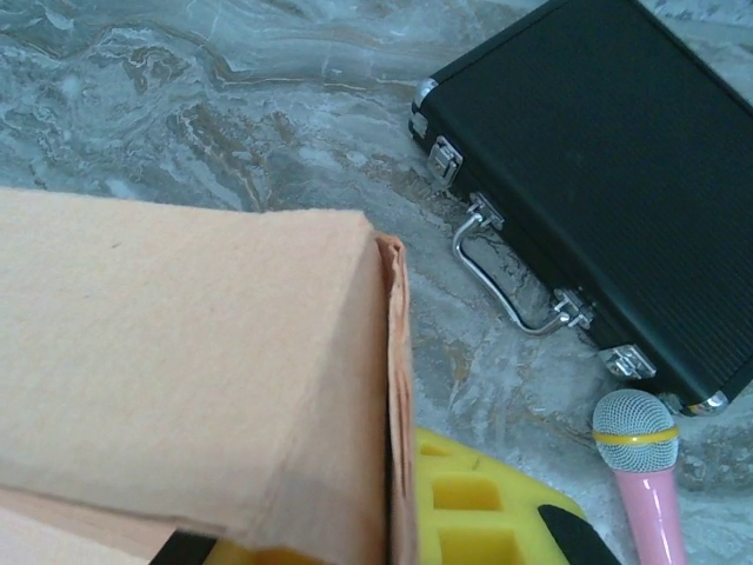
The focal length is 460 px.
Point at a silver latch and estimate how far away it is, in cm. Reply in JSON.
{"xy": [626, 361], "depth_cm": 31.3}
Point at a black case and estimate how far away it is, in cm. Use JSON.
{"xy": [592, 140], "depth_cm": 32.6}
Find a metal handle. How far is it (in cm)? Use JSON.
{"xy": [560, 318], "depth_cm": 32.7}
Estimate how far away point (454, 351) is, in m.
0.344
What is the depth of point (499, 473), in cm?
7.2
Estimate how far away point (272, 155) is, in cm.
37.7
